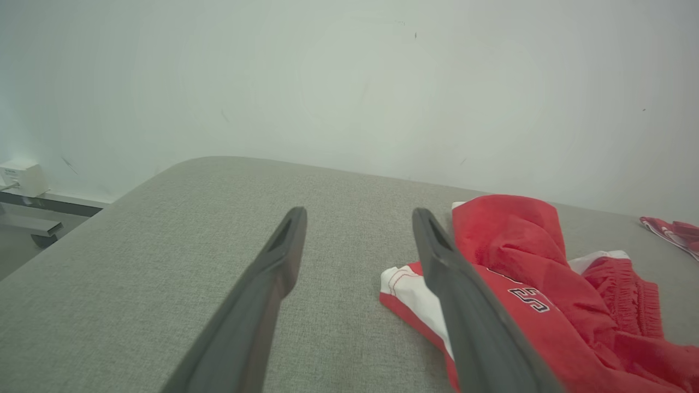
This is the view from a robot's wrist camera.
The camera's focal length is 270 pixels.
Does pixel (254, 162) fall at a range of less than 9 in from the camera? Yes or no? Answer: No
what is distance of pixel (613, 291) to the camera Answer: Estimated at 232 mm.
